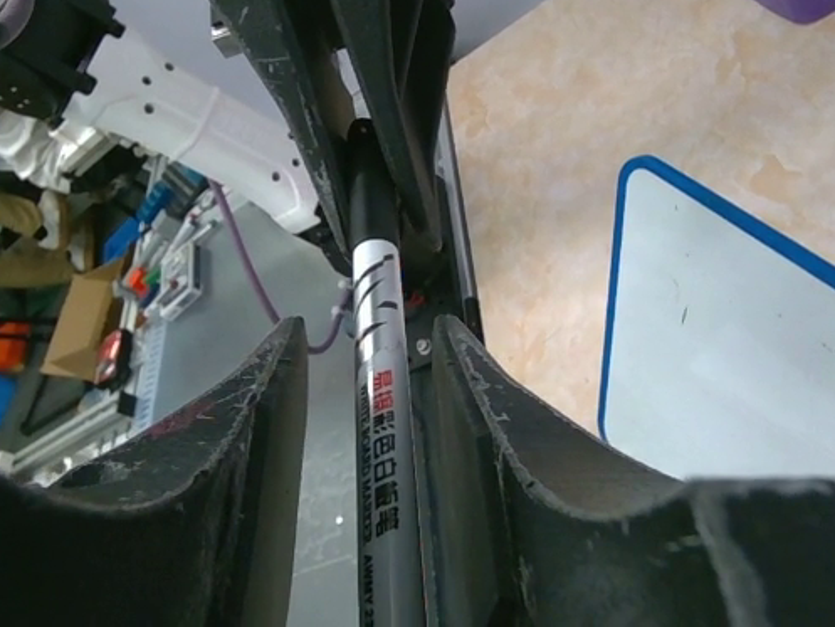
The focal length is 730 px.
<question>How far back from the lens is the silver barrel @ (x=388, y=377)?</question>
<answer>about 13.5 centimetres</answer>
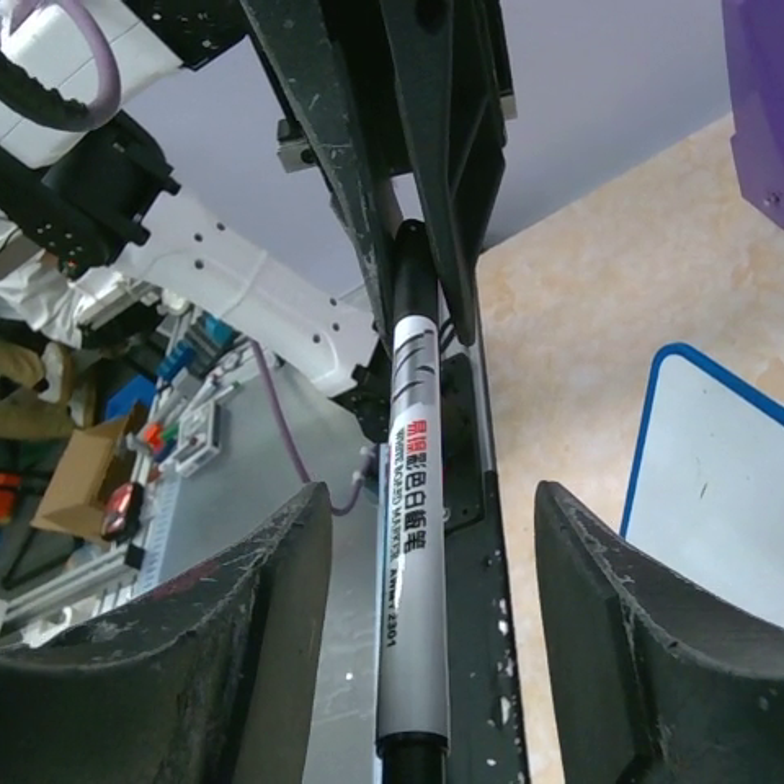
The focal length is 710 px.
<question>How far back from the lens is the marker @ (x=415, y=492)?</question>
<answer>about 12.6 centimetres</answer>
